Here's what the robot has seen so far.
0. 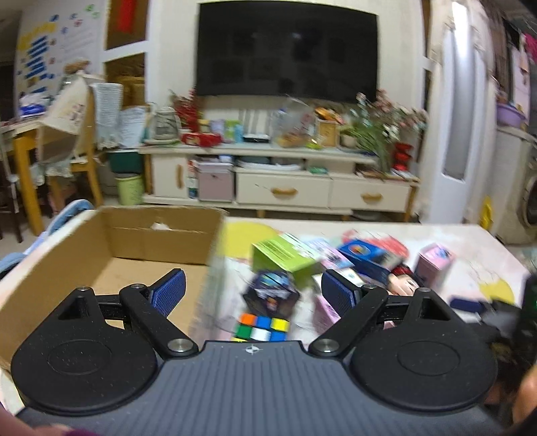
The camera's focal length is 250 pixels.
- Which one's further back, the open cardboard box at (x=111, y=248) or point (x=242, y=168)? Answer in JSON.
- {"answer": "point (x=242, y=168)"}
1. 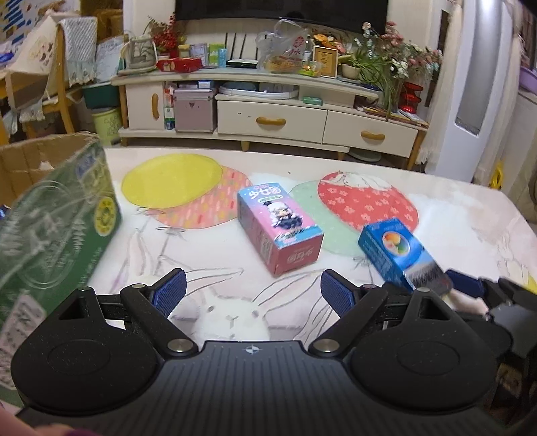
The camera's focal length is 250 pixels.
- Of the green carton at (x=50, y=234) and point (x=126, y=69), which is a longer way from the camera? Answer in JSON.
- {"answer": "point (x=126, y=69)"}
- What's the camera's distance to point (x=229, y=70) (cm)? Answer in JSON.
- {"answer_cm": 104.6}
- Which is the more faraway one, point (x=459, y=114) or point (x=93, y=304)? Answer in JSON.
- {"answer": "point (x=459, y=114)"}
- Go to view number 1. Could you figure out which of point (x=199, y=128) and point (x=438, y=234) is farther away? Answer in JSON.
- {"answer": "point (x=199, y=128)"}
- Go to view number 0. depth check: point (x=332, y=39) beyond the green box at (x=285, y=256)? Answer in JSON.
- {"answer": true}
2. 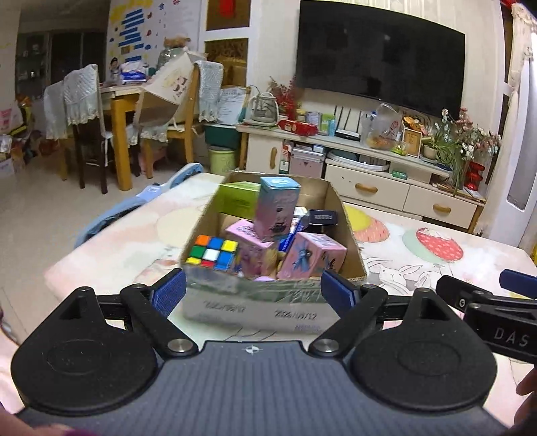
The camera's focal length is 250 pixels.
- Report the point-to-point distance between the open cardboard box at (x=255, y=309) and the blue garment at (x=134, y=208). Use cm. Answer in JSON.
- {"answer_cm": 40.6}
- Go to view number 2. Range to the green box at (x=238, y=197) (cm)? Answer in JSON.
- {"answer_cm": 41.8}
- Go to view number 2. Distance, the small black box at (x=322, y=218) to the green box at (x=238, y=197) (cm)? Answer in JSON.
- {"answer_cm": 14.2}
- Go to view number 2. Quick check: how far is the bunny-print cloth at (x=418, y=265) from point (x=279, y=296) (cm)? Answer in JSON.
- {"answer_cm": 33.2}
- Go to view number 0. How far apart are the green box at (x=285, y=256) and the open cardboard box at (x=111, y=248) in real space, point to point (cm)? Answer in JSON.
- {"answer_cm": 31.4}
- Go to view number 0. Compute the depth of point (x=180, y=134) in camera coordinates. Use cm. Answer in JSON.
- {"answer_cm": 140.3}
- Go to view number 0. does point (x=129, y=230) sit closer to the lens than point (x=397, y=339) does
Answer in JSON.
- {"answer": false}
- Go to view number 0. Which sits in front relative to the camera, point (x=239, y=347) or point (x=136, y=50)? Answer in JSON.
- {"answer": "point (x=239, y=347)"}
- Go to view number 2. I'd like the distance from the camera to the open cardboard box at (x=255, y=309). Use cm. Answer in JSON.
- {"answer_cm": 26.6}
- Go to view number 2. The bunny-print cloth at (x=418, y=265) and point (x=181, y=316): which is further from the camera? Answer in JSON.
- {"answer": "bunny-print cloth at (x=418, y=265)"}
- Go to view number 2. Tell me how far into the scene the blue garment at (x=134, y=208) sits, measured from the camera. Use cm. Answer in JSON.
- {"answer_cm": 53.4}
